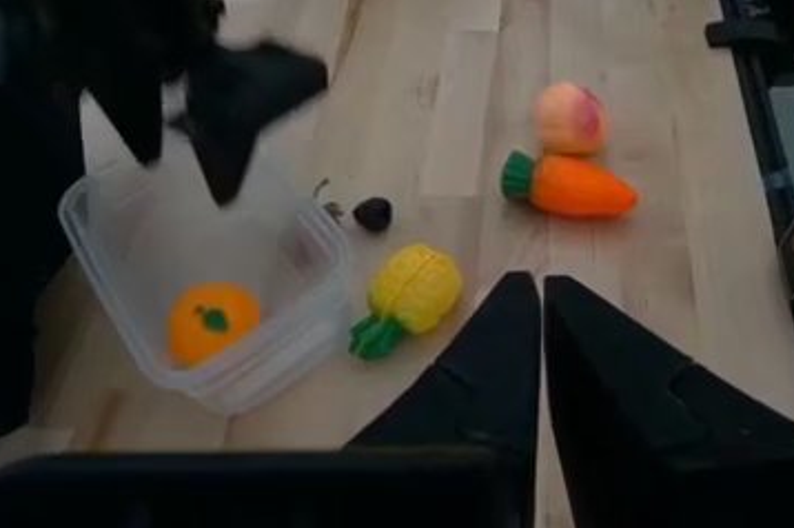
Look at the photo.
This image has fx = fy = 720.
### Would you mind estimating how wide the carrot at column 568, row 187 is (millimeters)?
Roughly 36 mm

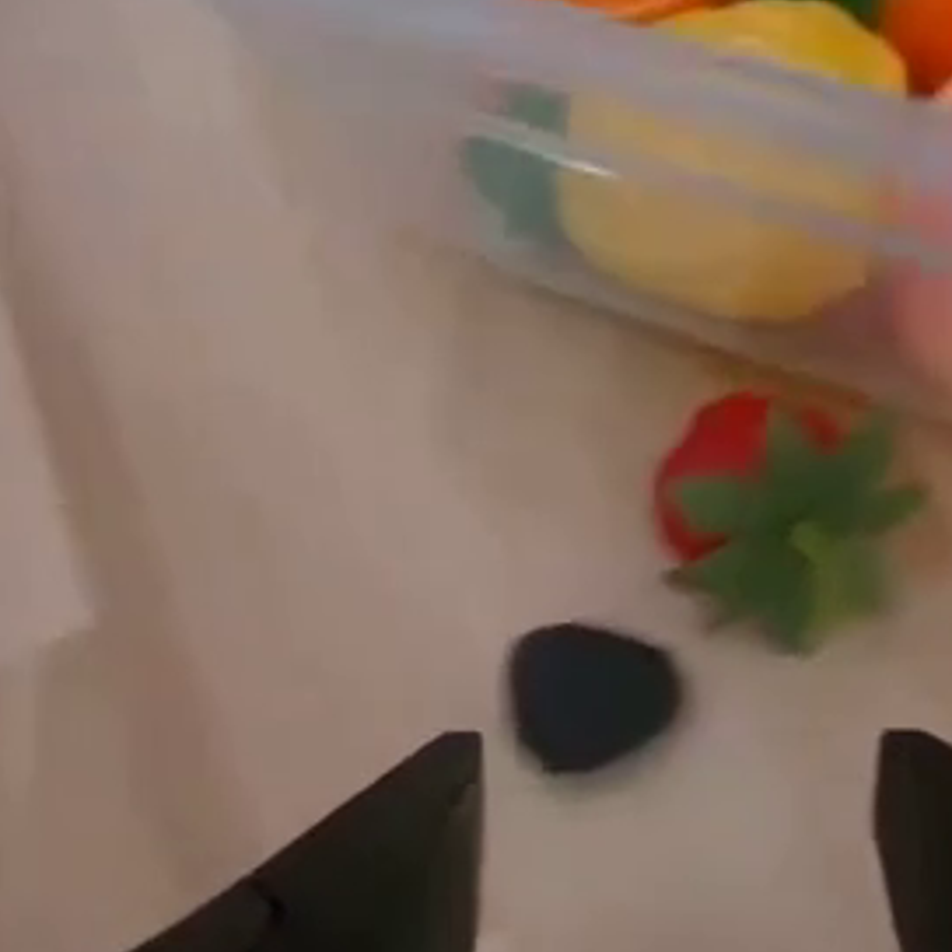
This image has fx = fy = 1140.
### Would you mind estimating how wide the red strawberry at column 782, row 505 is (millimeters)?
Roughly 36 mm

